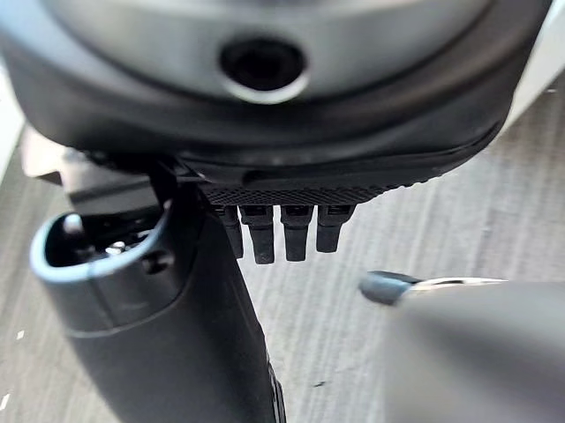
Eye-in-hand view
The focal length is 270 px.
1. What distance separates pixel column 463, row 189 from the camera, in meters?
0.577 m
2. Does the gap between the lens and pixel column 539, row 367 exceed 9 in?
no
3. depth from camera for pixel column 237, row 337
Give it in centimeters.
7.5 cm
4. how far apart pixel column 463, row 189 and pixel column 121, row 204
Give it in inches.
26.6 in
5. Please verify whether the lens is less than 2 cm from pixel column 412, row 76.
no
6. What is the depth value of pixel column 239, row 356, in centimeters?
7.6 cm
